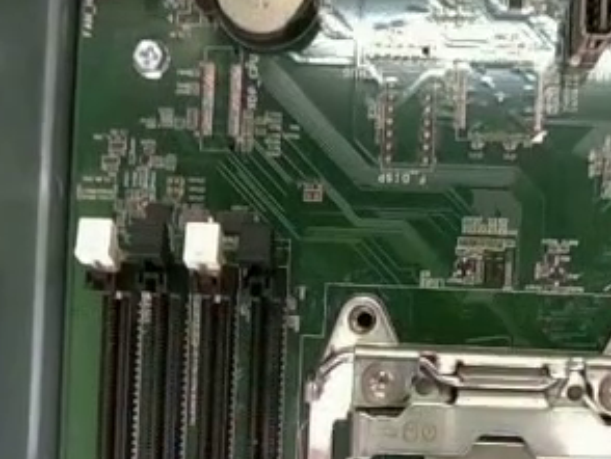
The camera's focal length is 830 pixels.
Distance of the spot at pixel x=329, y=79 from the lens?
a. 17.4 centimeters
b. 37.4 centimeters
a
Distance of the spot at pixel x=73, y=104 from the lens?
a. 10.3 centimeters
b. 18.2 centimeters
b
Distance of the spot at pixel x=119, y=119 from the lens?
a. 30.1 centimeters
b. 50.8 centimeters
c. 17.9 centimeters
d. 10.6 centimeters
c
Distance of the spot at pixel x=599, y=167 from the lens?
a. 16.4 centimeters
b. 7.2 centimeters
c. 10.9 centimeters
a
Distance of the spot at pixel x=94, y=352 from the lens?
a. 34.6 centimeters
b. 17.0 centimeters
b
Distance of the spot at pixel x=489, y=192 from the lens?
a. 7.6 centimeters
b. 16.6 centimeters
b
